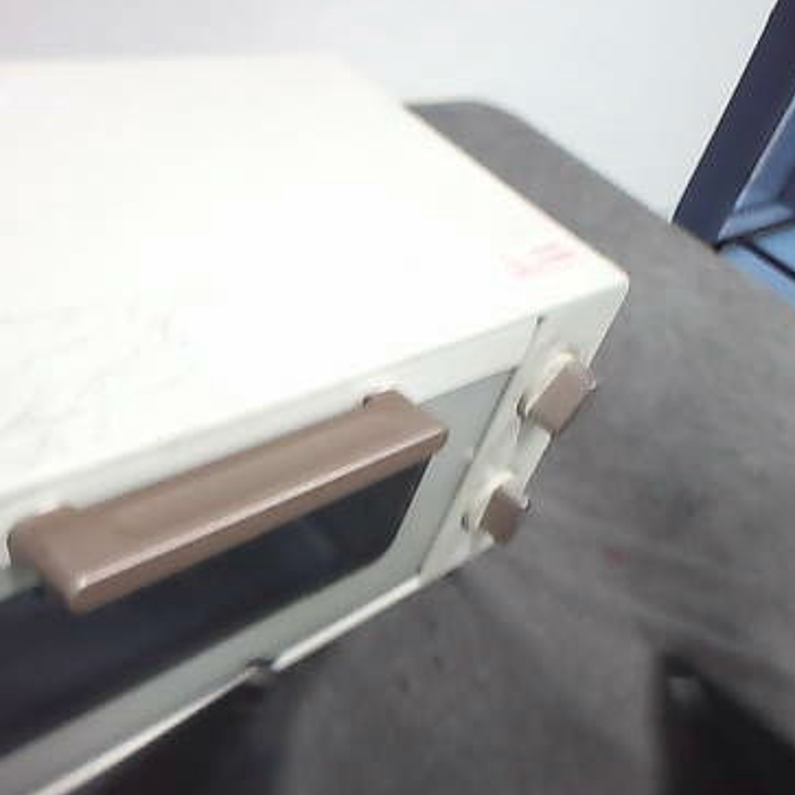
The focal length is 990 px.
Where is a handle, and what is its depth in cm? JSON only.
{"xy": [117, 546], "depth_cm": 24.7}
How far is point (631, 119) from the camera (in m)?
1.324
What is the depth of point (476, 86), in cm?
103.9
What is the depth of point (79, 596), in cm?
23.6
